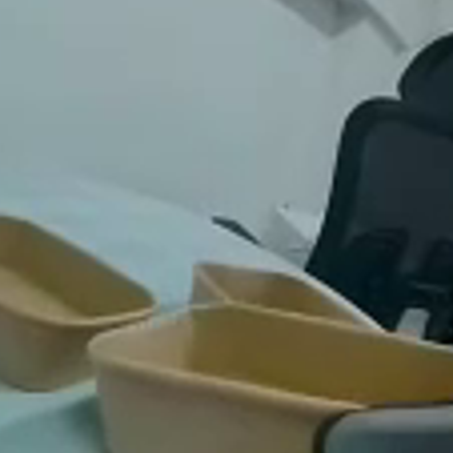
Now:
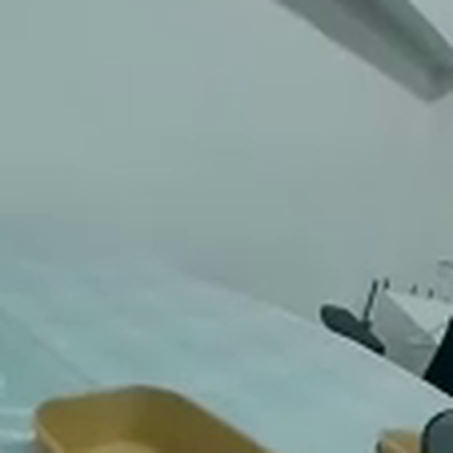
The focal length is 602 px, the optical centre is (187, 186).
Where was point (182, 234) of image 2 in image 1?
[81, 149]
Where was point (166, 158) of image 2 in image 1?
[64, 74]
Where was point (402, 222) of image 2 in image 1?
[303, 152]
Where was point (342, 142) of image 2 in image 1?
[242, 69]
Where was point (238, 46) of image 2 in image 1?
out of view
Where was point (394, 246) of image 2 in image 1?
[295, 175]
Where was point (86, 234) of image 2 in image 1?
out of view
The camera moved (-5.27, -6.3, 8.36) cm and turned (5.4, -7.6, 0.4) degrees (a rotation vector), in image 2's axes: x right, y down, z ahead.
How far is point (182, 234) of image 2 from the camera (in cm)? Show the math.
Same point in image 1: (81, 149)
Lens distortion: small
Without the rotation = (81, 149) rotated by (-5.4, 7.6, -0.4) degrees = (162, 206)
Shift in y = 206 - 234 = -28 px
Pixels from centre = 206 - 186 = 20 px
Depth = (focal length · move down - pixels from centre · move ahead) / shift = (602 · (-6.3) - 20 · 8.36) / (-28) = (-3792.6 - 167.2) / (-28) = -3959.8 / (-28) = 141.4 cm
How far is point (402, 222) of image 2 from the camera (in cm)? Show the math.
Same point in image 1: (303, 152)
Lens distortion: too large to triangulate
Depth by eye ≈ 244.4 cm
